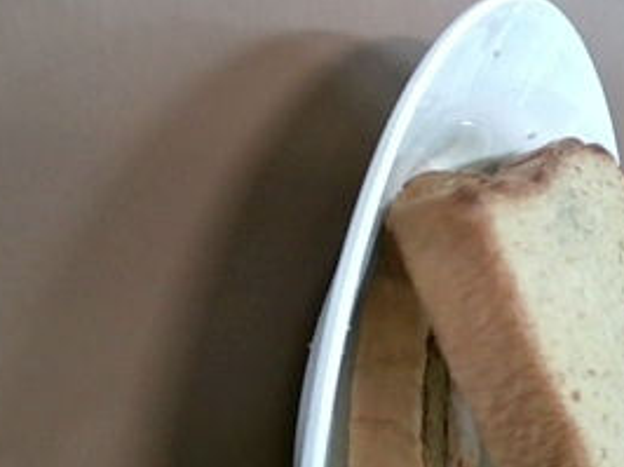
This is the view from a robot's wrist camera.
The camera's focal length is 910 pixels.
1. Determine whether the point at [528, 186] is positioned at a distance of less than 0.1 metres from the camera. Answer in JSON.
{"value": false}
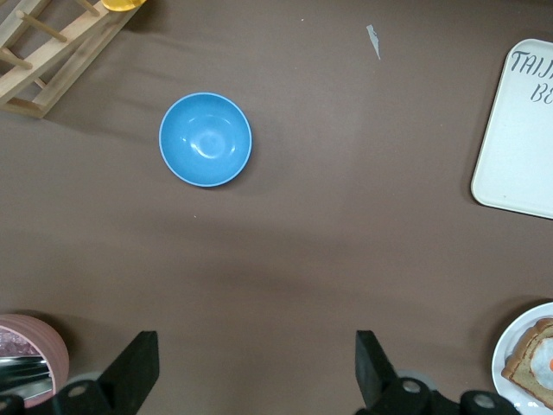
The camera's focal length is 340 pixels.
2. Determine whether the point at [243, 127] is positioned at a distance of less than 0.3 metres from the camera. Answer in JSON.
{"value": false}
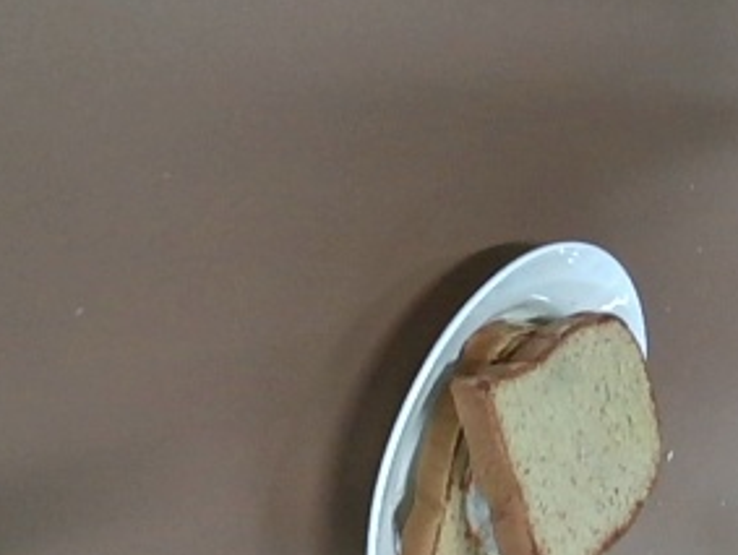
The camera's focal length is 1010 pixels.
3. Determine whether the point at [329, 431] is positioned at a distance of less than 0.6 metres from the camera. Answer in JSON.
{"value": true}
